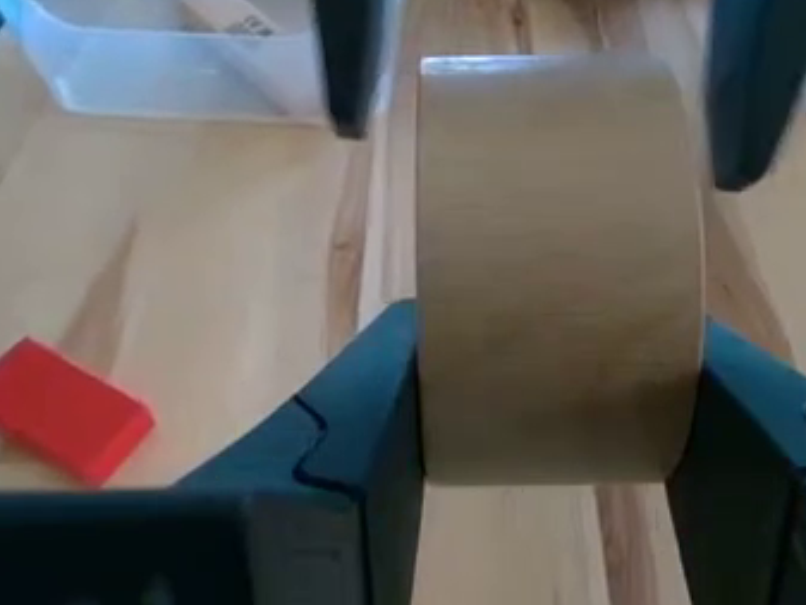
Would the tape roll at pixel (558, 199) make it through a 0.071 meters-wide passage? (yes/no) yes
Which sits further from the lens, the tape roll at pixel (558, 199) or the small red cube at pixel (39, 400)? The small red cube is the more distant one.
